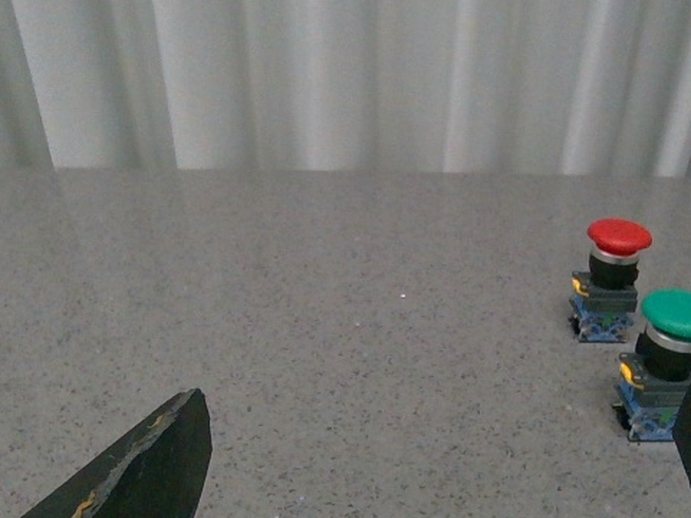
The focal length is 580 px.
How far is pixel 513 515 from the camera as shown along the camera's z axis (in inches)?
9.86

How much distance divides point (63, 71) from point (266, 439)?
0.555 meters

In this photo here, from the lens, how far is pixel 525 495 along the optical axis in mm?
260

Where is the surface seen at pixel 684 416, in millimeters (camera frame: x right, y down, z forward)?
(59, 27, 94)

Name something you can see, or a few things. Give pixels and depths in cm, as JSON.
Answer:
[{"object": "green btn", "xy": [673, 346], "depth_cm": 26.2}]

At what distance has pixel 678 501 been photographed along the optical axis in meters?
0.253

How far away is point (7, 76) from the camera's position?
2.328 ft

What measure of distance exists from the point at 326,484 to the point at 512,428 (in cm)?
10.4

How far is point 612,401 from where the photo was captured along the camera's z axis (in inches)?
12.53

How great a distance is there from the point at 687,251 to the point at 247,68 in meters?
0.503

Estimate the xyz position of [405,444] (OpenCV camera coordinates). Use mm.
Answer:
(31, 96, 293)

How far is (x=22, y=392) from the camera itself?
0.341 meters

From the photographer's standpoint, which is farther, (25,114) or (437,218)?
(25,114)

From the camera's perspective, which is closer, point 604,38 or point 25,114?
point 604,38

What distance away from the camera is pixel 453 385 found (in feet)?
1.100

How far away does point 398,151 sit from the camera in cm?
69.9

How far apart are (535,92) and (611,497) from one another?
1.677 feet

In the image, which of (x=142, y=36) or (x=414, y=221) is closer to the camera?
(x=414, y=221)
